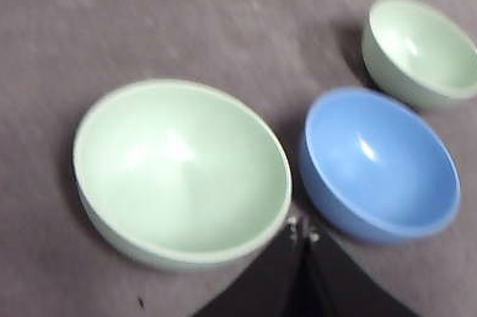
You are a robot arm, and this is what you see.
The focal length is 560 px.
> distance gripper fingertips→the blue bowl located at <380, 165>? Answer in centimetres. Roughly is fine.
~36 centimetres
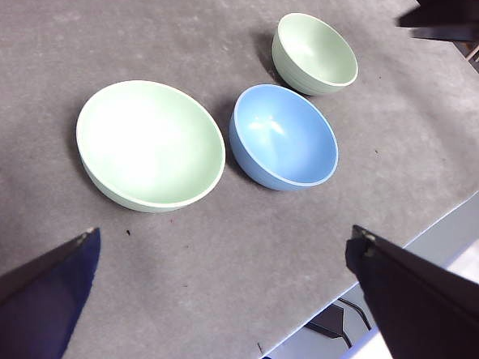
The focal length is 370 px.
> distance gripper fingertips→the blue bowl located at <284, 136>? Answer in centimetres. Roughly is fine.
~36 centimetres
